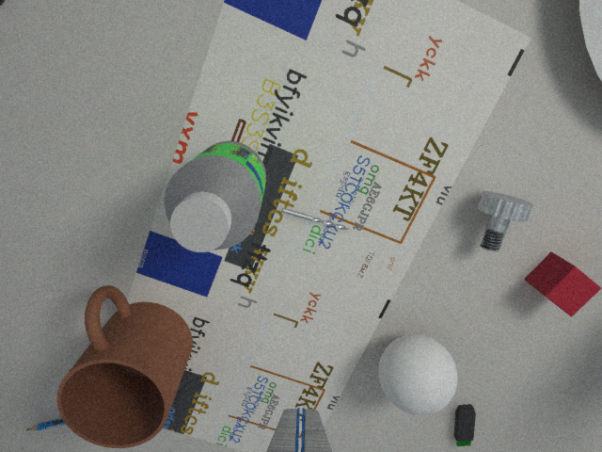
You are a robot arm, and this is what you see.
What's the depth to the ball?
~33.3 cm

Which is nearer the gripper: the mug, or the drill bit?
The drill bit

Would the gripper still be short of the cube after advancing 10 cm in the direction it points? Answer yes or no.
Yes

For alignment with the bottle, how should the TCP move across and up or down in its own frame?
4.8 cm to the left, 4.8 cm up

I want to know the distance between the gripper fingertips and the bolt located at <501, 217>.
~24.5 cm

